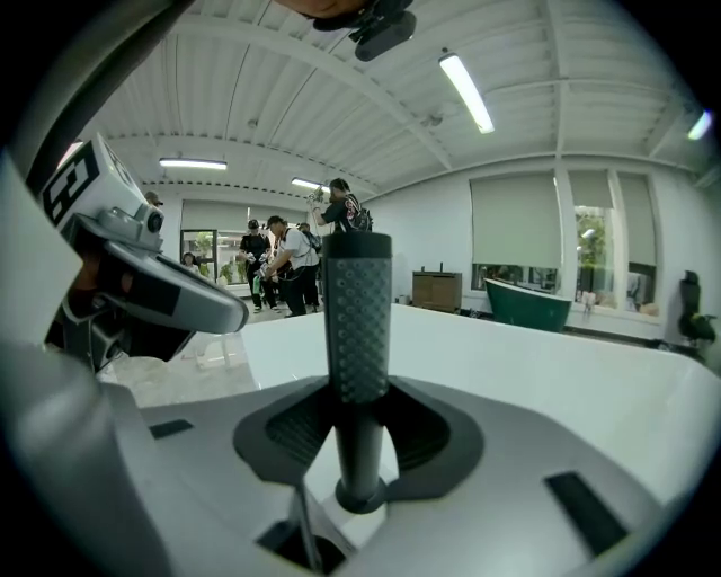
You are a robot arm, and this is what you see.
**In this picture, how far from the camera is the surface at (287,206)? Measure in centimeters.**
Depth: 418.8 centimeters.

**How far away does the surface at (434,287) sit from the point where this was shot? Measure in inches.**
It's about 107.9 inches away.

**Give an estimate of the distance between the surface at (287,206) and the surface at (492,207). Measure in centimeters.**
476.3 centimeters

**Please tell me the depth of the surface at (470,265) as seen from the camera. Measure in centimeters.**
About 282.9 centimeters.

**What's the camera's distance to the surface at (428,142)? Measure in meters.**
Its depth is about 1.933 meters.

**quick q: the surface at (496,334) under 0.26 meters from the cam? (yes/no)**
no

